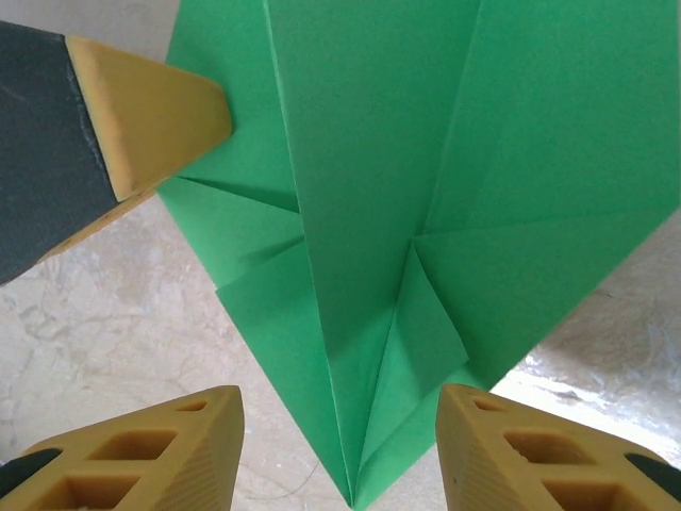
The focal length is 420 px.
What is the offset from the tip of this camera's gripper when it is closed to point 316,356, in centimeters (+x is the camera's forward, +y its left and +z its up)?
(3.1, 0.7, 0.3)

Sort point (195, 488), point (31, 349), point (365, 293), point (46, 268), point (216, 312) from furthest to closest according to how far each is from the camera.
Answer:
point (31, 349), point (46, 268), point (216, 312), point (365, 293), point (195, 488)

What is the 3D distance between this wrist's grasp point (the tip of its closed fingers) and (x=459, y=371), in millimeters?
36

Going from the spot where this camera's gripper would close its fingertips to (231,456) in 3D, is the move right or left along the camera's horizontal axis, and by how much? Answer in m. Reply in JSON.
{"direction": "left", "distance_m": 0.023}

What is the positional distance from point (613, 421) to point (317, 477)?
0.336 feet

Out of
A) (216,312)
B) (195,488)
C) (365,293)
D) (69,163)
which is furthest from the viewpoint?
(216,312)

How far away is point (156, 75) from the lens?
0.325ft

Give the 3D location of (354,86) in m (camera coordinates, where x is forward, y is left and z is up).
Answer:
(0.088, -0.004, 0.035)

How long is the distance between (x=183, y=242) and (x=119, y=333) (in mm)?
70

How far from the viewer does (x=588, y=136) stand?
0.305ft

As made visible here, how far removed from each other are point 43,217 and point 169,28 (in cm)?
9.4

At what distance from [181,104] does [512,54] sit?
0.081 meters

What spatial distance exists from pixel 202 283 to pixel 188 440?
0.105 metres

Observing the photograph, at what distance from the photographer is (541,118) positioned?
3.84 inches

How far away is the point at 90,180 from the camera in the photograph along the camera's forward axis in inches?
3.64

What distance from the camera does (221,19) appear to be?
0.113 metres

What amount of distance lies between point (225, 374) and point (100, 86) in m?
0.118

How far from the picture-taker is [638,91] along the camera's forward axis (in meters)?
0.087

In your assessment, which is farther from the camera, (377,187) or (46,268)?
(46,268)

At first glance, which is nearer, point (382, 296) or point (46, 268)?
point (382, 296)

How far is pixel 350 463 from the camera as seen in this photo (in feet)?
0.423

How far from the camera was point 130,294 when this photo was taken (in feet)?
0.630

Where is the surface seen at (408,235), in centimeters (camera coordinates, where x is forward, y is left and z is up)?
(11.4, -1.9, 0.5)

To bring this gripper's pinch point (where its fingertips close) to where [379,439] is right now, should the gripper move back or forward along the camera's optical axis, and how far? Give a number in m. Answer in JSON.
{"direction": "forward", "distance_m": 0.033}

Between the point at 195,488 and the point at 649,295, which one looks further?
the point at 649,295

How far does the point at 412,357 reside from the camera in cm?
11.6

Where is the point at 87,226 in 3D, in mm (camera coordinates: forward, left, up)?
(95, 57, 6)
